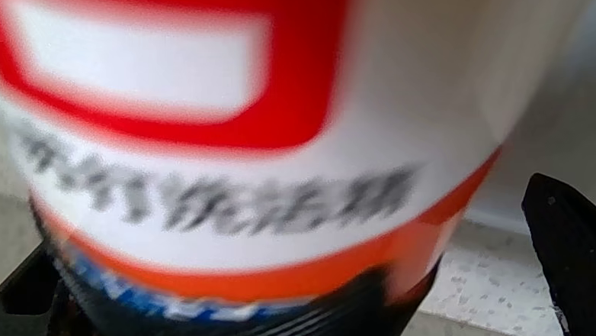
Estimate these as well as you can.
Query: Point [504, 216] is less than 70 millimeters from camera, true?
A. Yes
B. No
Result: B.
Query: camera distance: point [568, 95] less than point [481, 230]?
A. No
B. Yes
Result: B.
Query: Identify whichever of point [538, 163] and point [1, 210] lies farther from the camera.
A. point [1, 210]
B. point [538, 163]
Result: A.
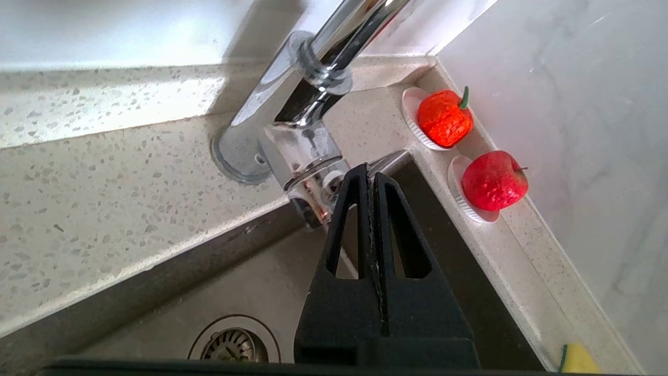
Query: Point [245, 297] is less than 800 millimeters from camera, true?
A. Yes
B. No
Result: A.
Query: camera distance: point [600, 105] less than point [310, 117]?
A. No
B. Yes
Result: A.
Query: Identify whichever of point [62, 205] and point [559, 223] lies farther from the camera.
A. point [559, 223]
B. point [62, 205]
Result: A.
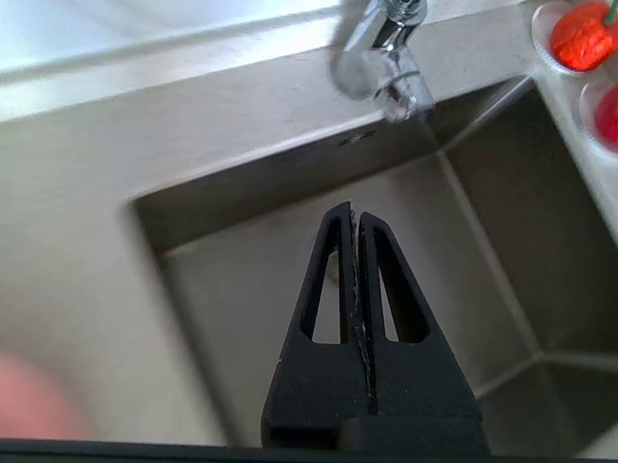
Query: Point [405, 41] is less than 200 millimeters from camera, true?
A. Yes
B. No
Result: B.
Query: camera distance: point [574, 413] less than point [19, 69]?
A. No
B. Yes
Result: A.
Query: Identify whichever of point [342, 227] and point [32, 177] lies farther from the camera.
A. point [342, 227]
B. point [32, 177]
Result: B.
